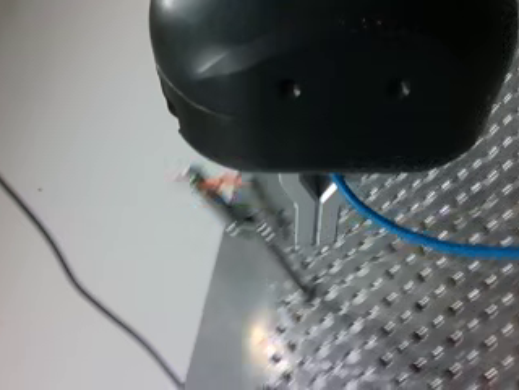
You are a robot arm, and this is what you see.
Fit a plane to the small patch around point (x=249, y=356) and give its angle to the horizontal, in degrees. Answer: 0 degrees
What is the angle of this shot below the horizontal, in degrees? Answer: 56 degrees
